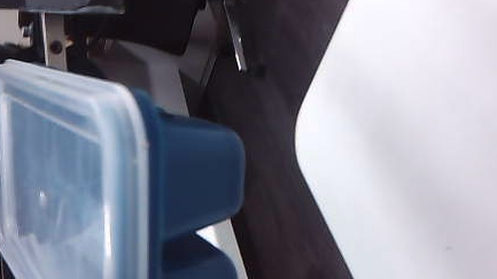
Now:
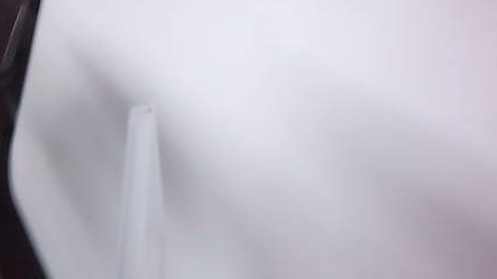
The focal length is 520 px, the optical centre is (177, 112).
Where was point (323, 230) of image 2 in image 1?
out of view
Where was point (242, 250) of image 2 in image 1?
out of view
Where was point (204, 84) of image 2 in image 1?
out of view
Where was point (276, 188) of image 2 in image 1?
out of view
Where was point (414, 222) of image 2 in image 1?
out of view
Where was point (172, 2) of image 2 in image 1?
out of view
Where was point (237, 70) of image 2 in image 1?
out of view
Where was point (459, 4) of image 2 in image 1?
out of view
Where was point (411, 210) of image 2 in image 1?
out of view
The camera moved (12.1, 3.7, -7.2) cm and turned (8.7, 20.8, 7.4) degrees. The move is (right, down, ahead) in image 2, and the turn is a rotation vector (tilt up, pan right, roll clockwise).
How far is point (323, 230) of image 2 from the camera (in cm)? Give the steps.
Match in image 1: out of view, so can't triangulate
Estimated depth ≈ 22.9 cm
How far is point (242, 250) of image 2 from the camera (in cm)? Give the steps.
Match in image 1: out of view, so can't triangulate
Estimated depth ≈ 27.0 cm
